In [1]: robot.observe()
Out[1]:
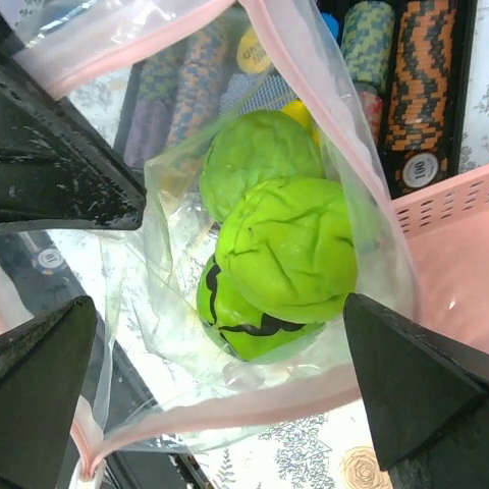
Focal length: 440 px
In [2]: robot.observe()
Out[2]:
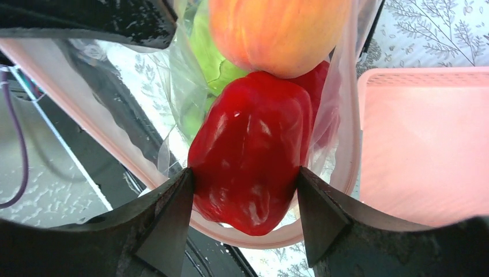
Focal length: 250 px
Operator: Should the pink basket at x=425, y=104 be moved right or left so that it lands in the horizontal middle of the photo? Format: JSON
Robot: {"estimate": "left"}
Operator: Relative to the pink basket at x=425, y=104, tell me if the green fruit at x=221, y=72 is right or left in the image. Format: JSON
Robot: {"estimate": "left"}
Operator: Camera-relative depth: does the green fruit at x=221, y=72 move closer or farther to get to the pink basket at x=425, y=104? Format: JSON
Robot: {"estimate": "farther"}
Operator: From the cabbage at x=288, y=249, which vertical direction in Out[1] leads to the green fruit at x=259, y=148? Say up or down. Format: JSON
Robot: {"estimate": "up"}
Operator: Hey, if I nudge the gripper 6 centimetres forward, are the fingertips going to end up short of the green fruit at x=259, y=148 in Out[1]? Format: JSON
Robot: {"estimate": true}
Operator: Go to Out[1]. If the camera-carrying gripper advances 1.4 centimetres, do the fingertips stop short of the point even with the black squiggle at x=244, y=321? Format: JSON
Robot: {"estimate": true}
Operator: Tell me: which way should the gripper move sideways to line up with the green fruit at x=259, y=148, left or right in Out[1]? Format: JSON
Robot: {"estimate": "right"}
